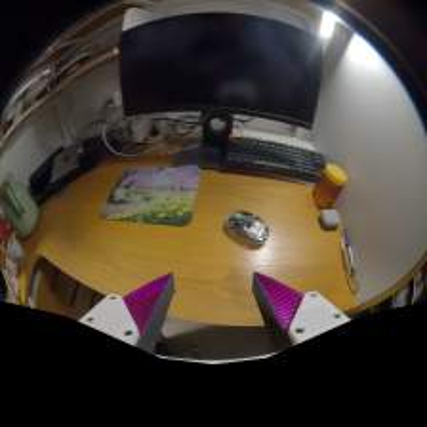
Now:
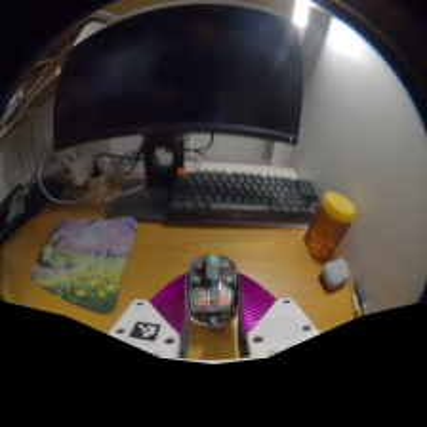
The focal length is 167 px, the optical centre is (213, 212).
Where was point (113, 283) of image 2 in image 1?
[188, 206]
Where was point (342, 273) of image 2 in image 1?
[334, 219]
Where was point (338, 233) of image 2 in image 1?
[334, 192]
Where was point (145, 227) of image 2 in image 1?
[206, 173]
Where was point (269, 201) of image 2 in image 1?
[290, 163]
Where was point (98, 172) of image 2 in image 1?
[155, 132]
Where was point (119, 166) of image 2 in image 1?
[175, 128]
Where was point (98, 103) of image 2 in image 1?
[172, 85]
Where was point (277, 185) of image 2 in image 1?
[297, 153]
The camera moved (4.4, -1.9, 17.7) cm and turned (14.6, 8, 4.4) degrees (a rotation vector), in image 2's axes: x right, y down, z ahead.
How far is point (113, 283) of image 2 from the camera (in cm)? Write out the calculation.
Match in image 1: (188, 206)
Lens distortion: too large to triangulate
Depth by eye ≈ 21.2 cm
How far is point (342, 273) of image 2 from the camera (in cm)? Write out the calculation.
Match in image 1: (334, 219)
Lens distortion: too large to triangulate
Depth by eye ≈ 21.6 cm
